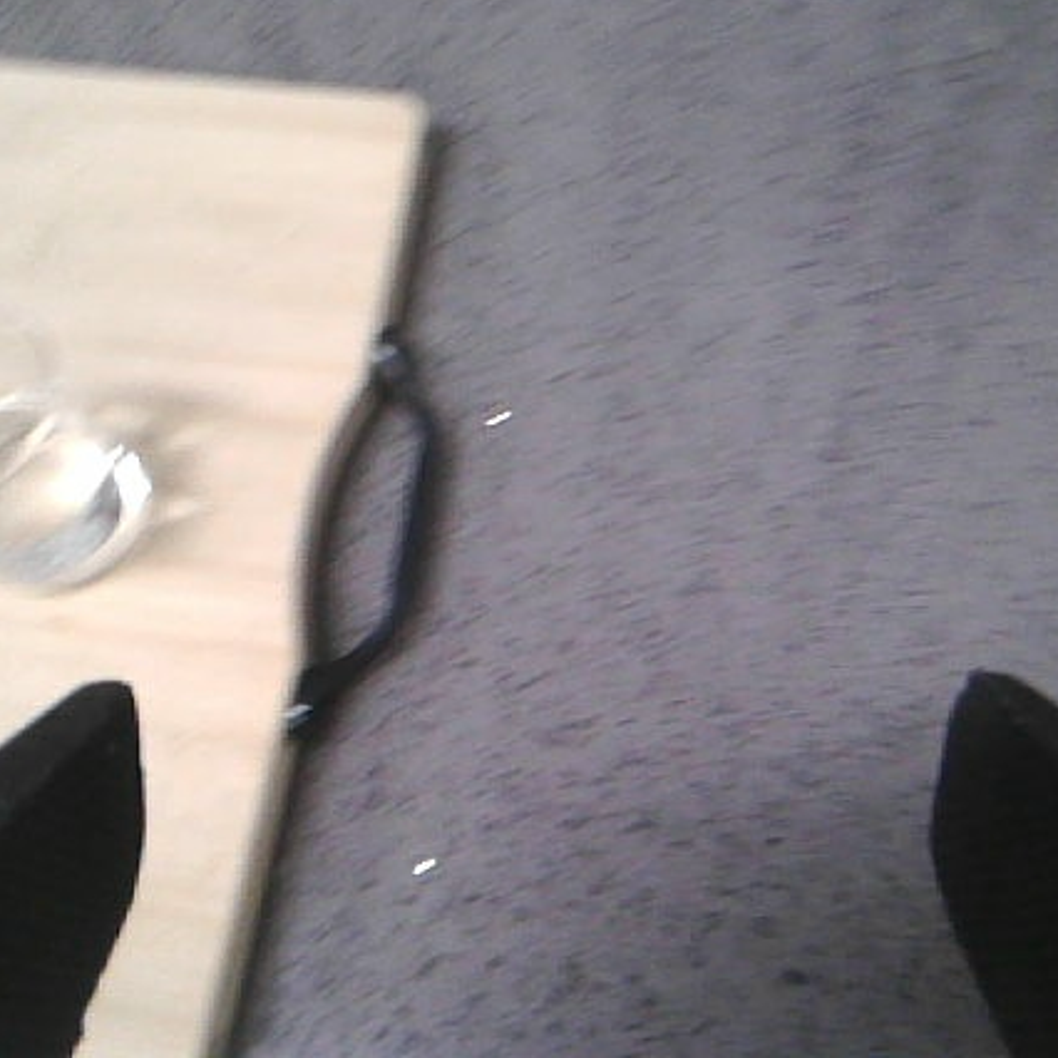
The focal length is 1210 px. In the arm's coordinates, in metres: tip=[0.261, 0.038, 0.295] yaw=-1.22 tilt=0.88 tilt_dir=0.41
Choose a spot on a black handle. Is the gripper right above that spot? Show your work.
Black handle: at (329, 679)
Going straight down, the gripper lands at: (626, 978)
Offset right in the image ≈ -0.067 m
Offset up in the image ≈ 0.064 m
Image right, in the arm's axes = (cos(yaw), sin(yaw)) = (cos(-1.22), sin(-1.22)) = (0.344, -0.939)
Image up, in the arm's axes = (-sin(yaw), cos(yaw)) = (0.939, 0.344)
Move = offset right × image right + offset up × image up = -0.067 × (0.344, -0.939) + 0.064 × (0.939, 0.344) = (0.037, 0.085) m
Target = tip + move = (0.261, 0.038) + (0.037, 0.085) = (0.298, 0.123) m
Distance to move = √(0.037² + 0.085²) = 0.093 m
Lined up (within 0.02 m)? 0.093 ≥ 0.02, so no
